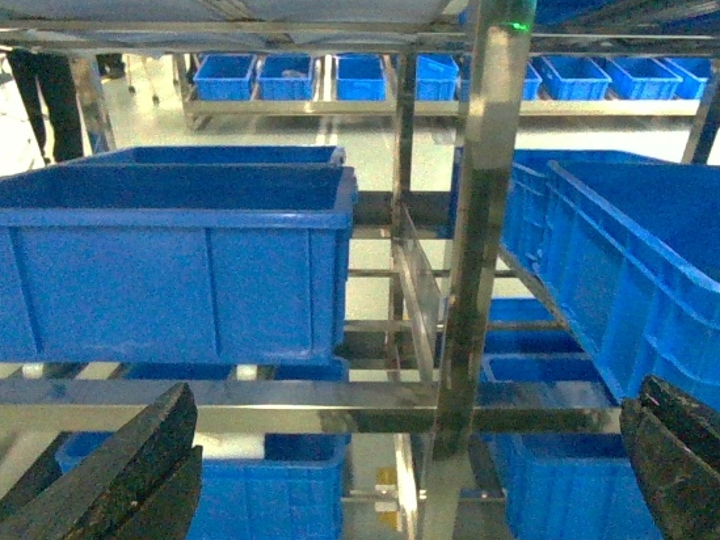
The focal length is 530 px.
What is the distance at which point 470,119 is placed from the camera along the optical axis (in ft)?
1.229

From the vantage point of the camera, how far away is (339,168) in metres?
0.820

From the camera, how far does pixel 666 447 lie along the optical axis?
0.089 metres

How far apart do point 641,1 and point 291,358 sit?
0.479m

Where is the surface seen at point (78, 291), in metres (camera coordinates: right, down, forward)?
(-0.285, 0.022, 0.541)

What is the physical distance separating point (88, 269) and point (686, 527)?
55.2cm

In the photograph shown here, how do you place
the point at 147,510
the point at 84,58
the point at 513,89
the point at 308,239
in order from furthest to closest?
the point at 84,58 > the point at 308,239 > the point at 513,89 > the point at 147,510

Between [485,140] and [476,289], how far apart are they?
12.4 centimetres

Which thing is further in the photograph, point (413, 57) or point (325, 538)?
point (413, 57)

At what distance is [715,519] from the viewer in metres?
0.079

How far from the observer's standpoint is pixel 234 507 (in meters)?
0.791

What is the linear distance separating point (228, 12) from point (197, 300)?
0.289 m

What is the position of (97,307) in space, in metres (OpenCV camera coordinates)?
(-0.269, 0.039, 0.547)

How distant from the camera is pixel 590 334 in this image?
0.588 m

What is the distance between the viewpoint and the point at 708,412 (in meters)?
0.084

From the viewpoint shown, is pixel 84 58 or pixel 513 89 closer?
pixel 513 89

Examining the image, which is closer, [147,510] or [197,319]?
[147,510]

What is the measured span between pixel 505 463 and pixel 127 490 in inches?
35.60

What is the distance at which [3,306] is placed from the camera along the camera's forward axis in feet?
1.805

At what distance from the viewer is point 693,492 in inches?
3.28

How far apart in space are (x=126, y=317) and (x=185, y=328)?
61mm

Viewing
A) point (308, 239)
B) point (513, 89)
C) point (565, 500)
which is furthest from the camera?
point (565, 500)

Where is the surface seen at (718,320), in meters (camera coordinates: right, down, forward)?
(0.251, 0.036, 0.365)
